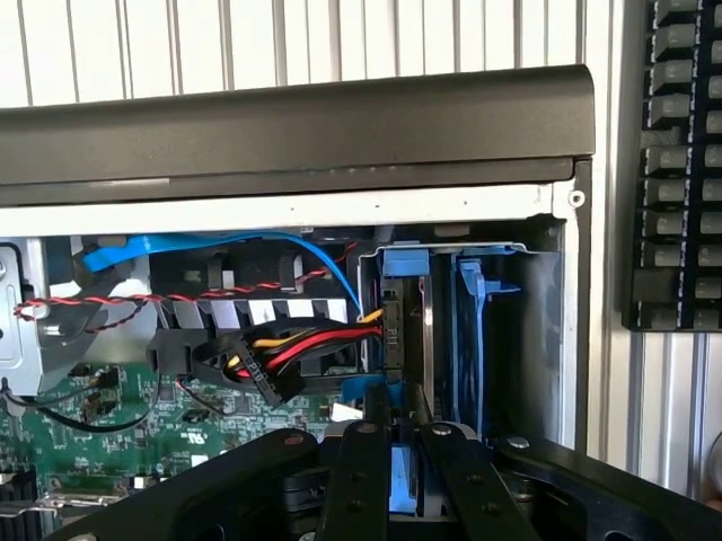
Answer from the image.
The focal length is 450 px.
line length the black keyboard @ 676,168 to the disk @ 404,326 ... 8 in.
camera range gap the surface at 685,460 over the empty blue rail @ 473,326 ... 5 in.
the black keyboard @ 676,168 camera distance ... 10 in.
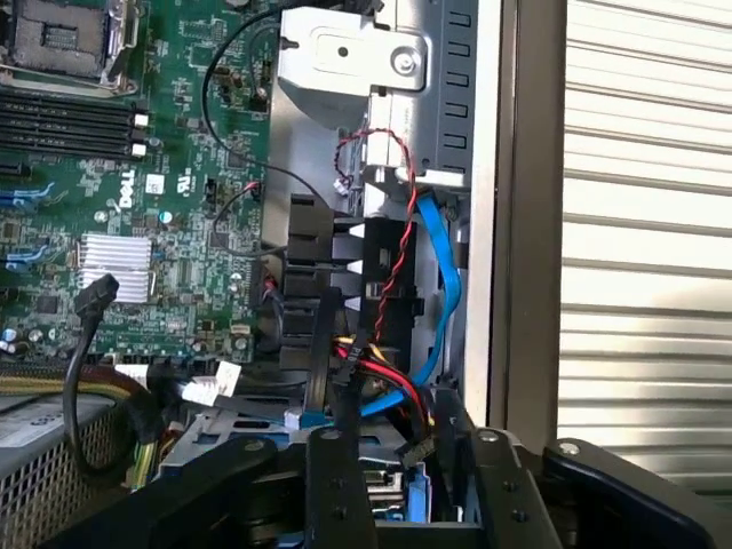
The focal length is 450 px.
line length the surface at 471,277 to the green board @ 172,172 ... 9 in.
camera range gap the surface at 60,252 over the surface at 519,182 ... 4 in.
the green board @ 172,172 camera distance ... 13 in.
